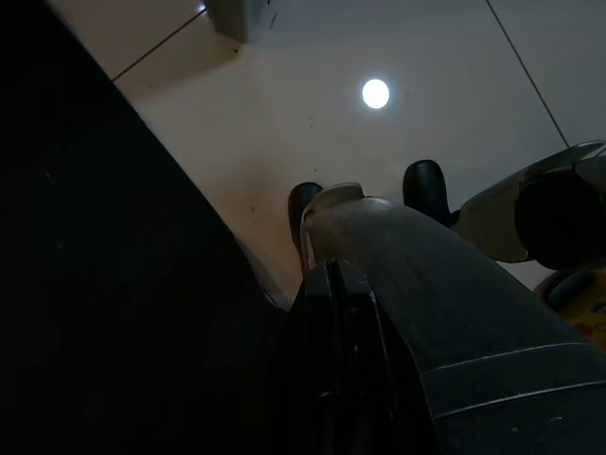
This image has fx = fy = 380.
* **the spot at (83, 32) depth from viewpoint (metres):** 0.57
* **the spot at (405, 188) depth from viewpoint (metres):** 0.63
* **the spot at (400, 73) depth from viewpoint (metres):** 0.62
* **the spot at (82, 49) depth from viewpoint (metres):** 0.55
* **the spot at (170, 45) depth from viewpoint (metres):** 0.58
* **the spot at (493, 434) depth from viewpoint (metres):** 0.09
